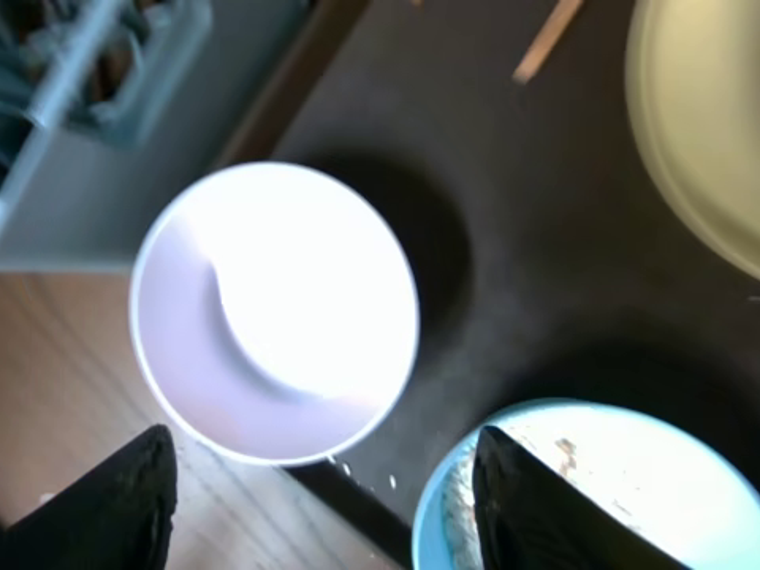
**Question:** Are the robot's fingers to the left of the white bowl at pixel [276, 298]? Reply YES or NO.
**Answer:** NO

**Question:** For alignment with the gripper, which side of the frame should the yellow plate at pixel [729, 56] be shifted toward?
**Answer:** left

**Question:** In the frame, which way do you look from the yellow plate at pixel [729, 56] to find the white bowl at pixel [276, 298]: down or up?
**Answer:** down

